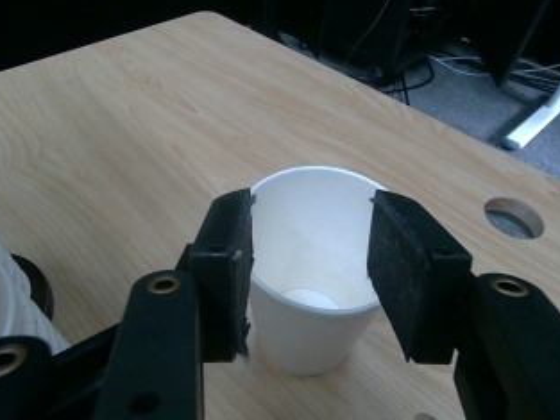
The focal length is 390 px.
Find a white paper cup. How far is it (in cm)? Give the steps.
Location: (322, 199)
Edge pixels: (314, 374), (317, 167)
Apparent size = √((317 - 314)² + (374 - 167)²) = 207 px
Physical size ≈ 12.2 cm
Depth = focal length · physical size / apparent size = 390 · 12.2 / 207 = 23.0 cm
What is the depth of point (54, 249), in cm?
30.1
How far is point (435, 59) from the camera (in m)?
1.865
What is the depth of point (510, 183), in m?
0.371
